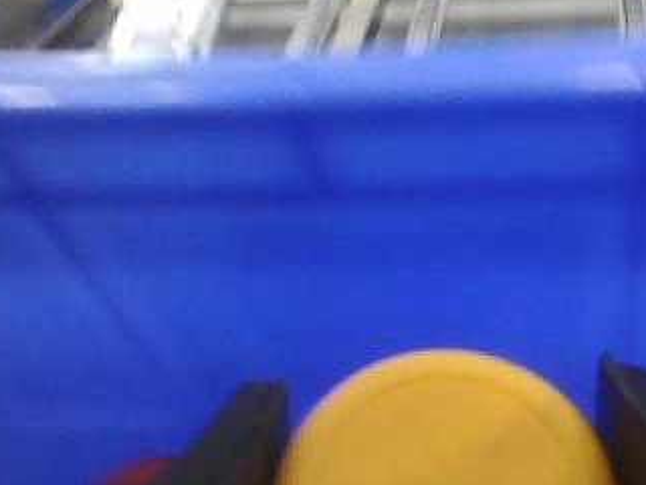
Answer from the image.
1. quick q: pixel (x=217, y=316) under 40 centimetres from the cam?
Yes
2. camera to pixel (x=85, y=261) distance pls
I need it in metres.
0.261 metres
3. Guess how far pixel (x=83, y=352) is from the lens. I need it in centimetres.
30.2 centimetres
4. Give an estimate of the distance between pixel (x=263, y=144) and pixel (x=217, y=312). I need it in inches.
2.9 inches
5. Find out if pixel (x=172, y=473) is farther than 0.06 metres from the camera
Yes
